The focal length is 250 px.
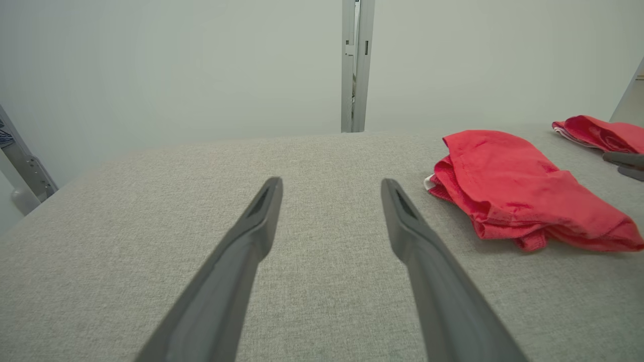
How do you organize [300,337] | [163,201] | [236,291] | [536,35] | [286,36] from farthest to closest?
[536,35] → [286,36] → [163,201] → [300,337] → [236,291]

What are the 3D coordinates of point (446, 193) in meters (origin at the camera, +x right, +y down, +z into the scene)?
(0.142, 0.024, 0.278)

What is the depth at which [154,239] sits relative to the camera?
247 millimetres

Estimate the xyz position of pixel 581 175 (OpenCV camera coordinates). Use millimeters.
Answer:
(358, 5, 321)

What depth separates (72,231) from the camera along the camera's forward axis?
10.37 inches

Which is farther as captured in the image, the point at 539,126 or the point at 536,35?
the point at 536,35

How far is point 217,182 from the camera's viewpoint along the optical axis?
325 mm

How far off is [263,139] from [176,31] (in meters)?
0.412

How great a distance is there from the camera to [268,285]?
20.2 cm

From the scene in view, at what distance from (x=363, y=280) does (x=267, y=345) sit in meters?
0.087

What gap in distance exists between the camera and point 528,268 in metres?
0.209

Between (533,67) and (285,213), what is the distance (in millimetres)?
908

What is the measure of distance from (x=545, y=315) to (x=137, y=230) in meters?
0.382

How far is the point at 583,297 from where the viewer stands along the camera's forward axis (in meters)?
0.187

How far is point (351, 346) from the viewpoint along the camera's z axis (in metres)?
0.168

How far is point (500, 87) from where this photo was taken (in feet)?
2.477

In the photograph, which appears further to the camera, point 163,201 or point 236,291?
point 163,201

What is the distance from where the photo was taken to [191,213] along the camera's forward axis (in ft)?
0.902

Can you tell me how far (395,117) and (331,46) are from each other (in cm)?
29.3

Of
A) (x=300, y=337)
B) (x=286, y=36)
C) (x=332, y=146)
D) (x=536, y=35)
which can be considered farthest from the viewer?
(x=536, y=35)

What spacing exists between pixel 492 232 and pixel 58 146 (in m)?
1.105

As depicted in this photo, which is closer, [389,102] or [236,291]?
[236,291]

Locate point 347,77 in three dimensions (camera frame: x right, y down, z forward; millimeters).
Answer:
(73, -273, 701)
